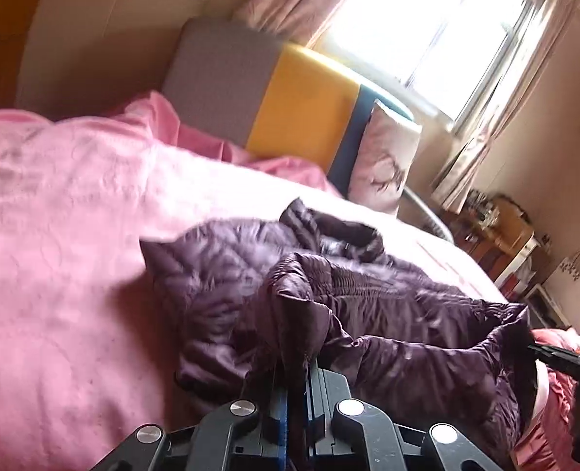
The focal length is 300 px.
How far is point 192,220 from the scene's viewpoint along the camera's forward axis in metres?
0.37

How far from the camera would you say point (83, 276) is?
23.1cm

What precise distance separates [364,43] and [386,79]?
0.24m

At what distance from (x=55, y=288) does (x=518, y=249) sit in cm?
269.6

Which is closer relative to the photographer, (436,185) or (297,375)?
(297,375)

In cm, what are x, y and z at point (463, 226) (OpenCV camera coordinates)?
(132.0, -10.9, 202.7)

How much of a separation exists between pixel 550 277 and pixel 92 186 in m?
3.48

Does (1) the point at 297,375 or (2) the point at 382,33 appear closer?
(1) the point at 297,375

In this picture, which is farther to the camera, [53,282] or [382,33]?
[382,33]

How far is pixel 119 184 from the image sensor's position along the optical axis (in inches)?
14.35

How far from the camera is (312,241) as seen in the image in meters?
0.37

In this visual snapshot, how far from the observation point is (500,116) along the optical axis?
150.6cm

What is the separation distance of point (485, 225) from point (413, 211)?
3.496ft

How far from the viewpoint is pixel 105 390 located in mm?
161

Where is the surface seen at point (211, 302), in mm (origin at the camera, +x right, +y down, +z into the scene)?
(-56, 46, 204)

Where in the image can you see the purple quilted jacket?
[343, 301]

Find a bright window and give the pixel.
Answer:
[431,24]

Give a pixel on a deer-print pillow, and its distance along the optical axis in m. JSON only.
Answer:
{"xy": [384, 156], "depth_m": 1.226}

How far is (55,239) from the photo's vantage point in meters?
0.25

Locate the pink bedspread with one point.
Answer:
(27, 242)

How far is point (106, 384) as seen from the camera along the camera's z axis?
0.17 m
